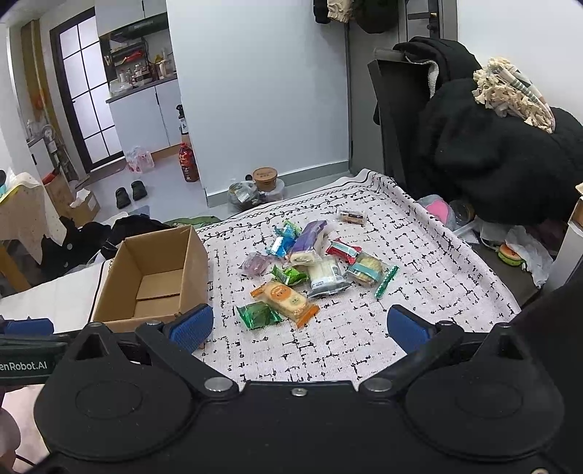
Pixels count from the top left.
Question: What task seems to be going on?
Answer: The robot or gripper seems to be set up to pack the small packets into the cardboard box.

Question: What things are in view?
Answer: Cardboard box, colourful packets, white table, black gripper, dark clothing

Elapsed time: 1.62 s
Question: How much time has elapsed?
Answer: 1.62 s

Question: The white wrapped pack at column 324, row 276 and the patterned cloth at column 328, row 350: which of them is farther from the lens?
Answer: white wrapped pack

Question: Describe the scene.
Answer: A white table holds an open, empty cardboard box and a loose group of colourful small packets. Black gripper parts fill the bottom of the view. Behind the table are a white panel, a doorway and a dark chair with clothes on it.

